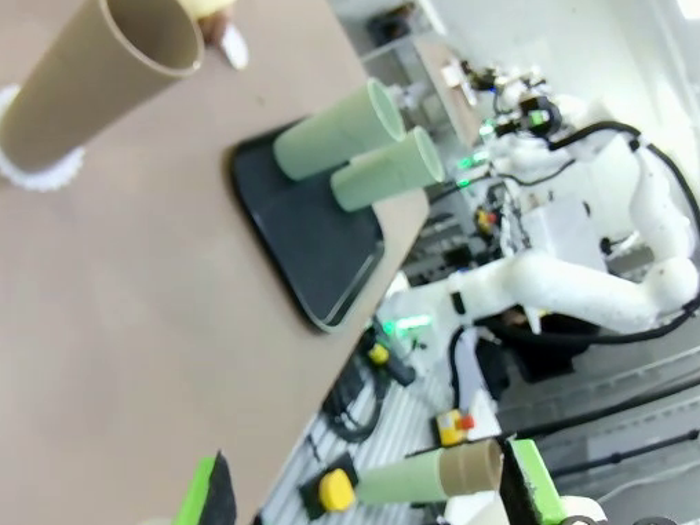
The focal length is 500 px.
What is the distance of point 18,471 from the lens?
0.250 m

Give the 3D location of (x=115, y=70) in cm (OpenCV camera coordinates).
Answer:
(-13.3, -11.2, 25.4)

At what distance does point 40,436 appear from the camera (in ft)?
0.899

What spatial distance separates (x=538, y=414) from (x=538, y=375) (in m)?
1.142

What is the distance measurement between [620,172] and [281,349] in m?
4.913

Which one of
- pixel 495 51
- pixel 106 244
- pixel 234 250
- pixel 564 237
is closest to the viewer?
pixel 106 244

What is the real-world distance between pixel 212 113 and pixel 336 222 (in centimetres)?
26.5

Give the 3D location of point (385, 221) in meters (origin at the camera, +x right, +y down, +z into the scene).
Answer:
(0.066, -0.078, 0.943)

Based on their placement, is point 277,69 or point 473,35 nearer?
point 277,69

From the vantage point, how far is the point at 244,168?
593 mm

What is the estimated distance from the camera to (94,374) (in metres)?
0.330

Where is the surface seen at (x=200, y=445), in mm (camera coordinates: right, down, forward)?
(-127, 156, 396)

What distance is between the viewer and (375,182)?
2.481 ft

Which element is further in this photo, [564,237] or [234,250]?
[564,237]

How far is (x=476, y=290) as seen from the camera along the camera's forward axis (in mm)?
1106

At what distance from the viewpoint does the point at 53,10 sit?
0.388 metres

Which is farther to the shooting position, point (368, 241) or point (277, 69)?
point (368, 241)

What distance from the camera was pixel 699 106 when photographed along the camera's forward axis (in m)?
3.377

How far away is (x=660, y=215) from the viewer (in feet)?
3.221

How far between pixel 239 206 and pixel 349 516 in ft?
1.793

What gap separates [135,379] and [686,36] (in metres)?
4.452

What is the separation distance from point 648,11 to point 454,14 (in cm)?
195.0

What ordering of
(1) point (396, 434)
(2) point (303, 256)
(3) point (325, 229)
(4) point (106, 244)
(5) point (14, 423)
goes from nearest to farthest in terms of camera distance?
1. (5) point (14, 423)
2. (4) point (106, 244)
3. (2) point (303, 256)
4. (3) point (325, 229)
5. (1) point (396, 434)
